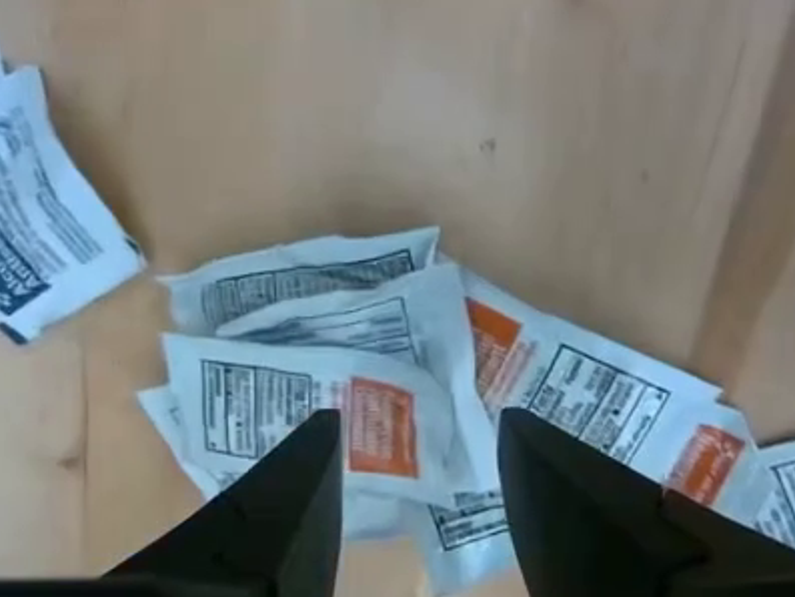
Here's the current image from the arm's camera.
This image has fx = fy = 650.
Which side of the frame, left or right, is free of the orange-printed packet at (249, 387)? right
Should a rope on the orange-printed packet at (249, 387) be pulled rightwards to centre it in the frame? yes
